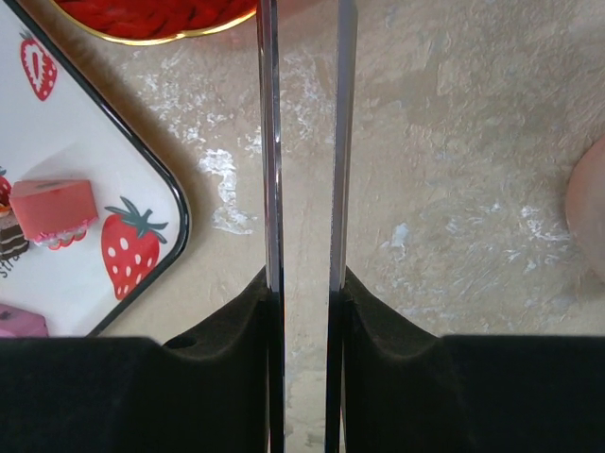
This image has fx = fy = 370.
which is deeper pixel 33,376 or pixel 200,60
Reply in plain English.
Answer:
Between pixel 33,376 and pixel 200,60, the one lying at greater depth is pixel 200,60.
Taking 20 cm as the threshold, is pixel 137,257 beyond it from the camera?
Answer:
yes
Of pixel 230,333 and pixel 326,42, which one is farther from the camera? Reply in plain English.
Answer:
Of pixel 326,42 and pixel 230,333, the more remote from the camera is pixel 326,42.
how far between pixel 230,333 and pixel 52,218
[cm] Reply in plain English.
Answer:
Measured in 3D, the distance from pixel 230,333 to pixel 52,218 is 23.5 cm.
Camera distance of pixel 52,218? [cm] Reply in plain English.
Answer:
The image puts pixel 52,218 at a depth of 25.1 cm.
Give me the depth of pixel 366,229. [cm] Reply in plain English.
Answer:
Pixel 366,229 sits 22.7 cm from the camera.
